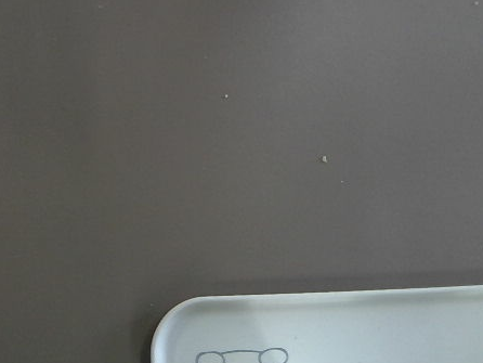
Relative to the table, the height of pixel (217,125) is 0.0 centimeters.
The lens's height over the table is 33.5 centimeters.
